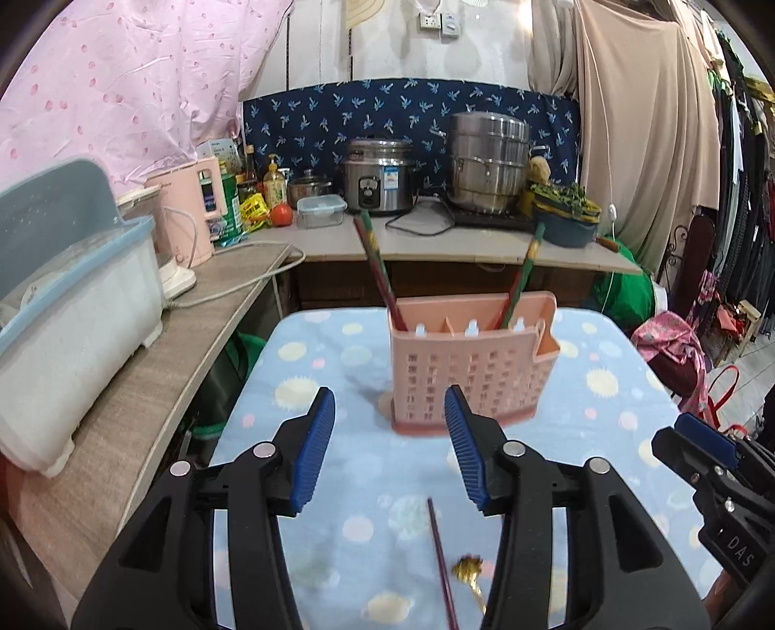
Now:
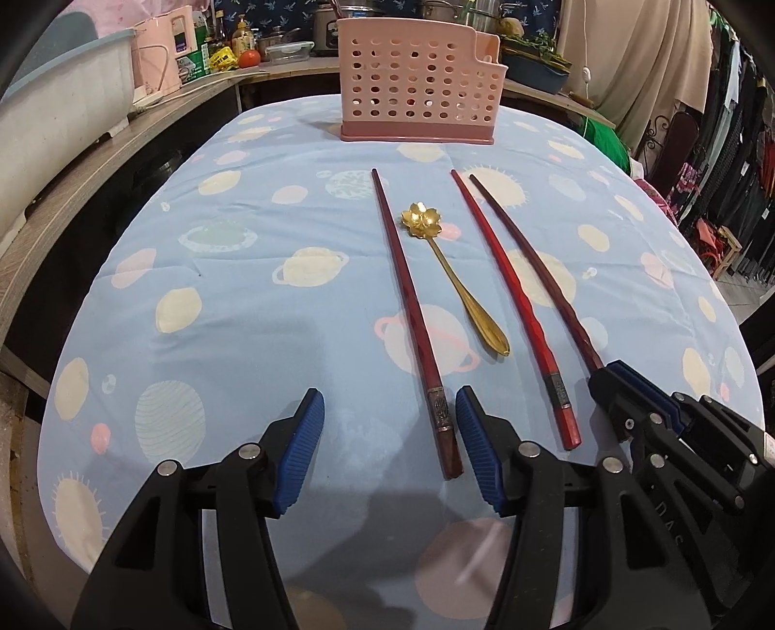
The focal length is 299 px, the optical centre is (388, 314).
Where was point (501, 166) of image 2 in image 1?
hidden
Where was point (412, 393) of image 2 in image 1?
out of view
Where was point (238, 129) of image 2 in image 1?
[282, 373]
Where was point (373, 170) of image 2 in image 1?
[429, 499]
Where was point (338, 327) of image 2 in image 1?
out of view
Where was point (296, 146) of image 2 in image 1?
[351, 440]
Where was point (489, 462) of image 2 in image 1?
on the gripper
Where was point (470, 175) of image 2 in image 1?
hidden
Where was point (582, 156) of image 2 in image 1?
[617, 383]
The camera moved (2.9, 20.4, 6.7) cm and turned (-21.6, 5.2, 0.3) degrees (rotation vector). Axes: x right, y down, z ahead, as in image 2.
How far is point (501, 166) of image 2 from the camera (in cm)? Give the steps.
In image 1: hidden, so can't triangulate
Estimated depth ≈ 26.6 cm
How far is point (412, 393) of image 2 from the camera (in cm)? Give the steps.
In image 1: out of view, so can't triangulate
Estimated depth ≈ 13.0 cm
